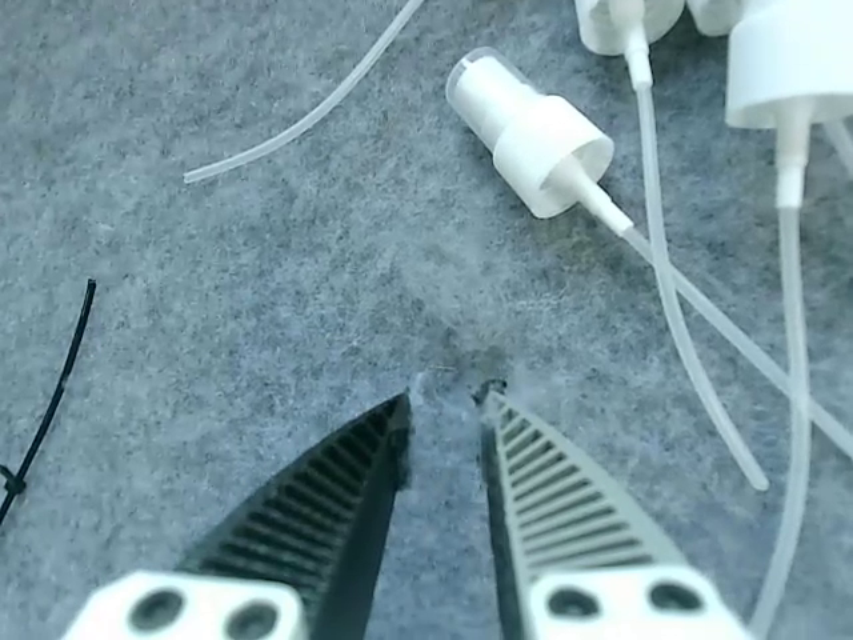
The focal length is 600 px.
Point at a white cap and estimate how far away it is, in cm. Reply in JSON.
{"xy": [552, 154], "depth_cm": 12.4}
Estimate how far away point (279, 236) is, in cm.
17.1
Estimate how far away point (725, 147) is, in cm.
12.9
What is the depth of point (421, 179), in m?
0.156
